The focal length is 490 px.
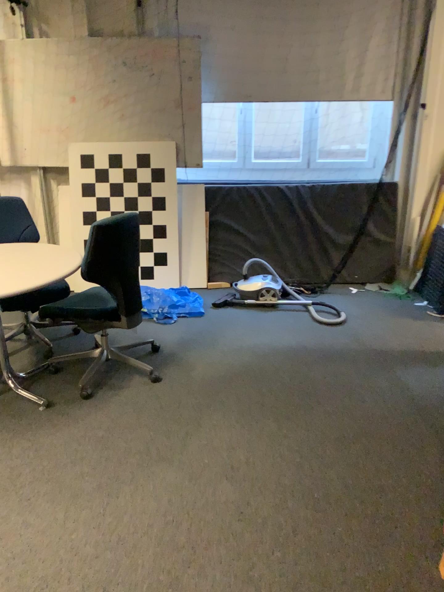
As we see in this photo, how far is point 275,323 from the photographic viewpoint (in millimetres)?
3623

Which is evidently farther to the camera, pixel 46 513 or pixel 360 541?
pixel 46 513

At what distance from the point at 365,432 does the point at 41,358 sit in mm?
1996

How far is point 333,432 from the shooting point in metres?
2.38

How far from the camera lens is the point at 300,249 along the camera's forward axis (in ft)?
14.4

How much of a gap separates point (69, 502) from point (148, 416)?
638 mm

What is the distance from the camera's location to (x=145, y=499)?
1.98 m

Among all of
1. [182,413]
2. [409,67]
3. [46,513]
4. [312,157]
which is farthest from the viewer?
[312,157]

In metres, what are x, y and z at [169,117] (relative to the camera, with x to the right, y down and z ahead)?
(-0.44, -1.45, 4.13)

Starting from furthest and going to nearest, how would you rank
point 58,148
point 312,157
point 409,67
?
point 312,157 > point 58,148 > point 409,67

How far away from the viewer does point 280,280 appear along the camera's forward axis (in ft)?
14.4

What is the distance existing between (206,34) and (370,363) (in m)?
2.91

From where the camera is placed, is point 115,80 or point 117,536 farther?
point 115,80

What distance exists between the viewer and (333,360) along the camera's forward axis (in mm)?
3076

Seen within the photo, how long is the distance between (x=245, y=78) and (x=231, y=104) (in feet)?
1.54

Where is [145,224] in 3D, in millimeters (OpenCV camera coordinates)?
(-651, -563, 4234)

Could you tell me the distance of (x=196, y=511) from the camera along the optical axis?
75.6 inches

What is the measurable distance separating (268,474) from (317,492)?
0.72 feet

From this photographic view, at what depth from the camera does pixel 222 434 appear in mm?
2377

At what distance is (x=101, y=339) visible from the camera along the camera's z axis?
10.0 feet

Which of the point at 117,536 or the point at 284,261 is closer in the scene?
the point at 117,536

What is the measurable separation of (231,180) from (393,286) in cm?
173

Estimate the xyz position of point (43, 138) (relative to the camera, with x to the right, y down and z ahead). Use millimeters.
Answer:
(-1548, -1318, 4285)
